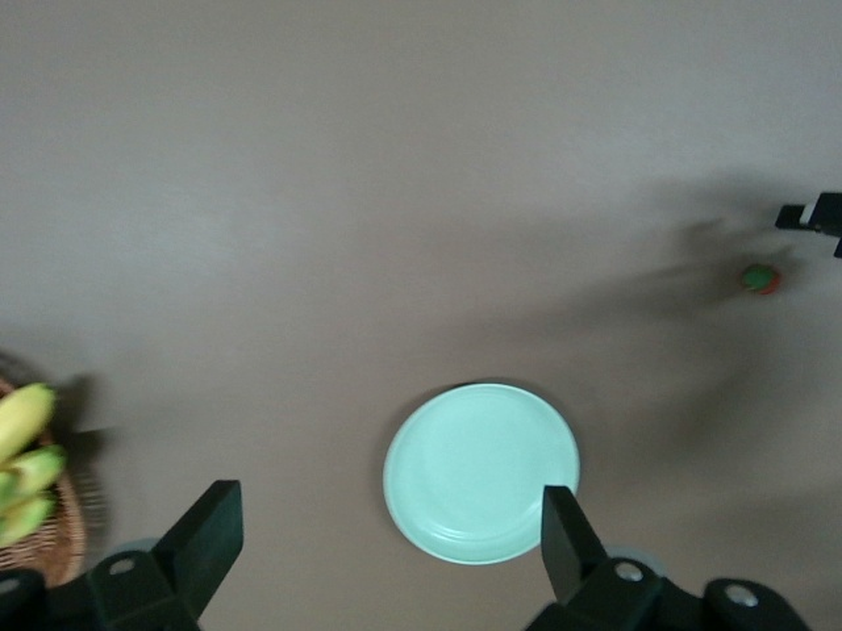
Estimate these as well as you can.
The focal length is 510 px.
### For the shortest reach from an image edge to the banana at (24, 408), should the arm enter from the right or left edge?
left

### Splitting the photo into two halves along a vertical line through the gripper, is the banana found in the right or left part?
left

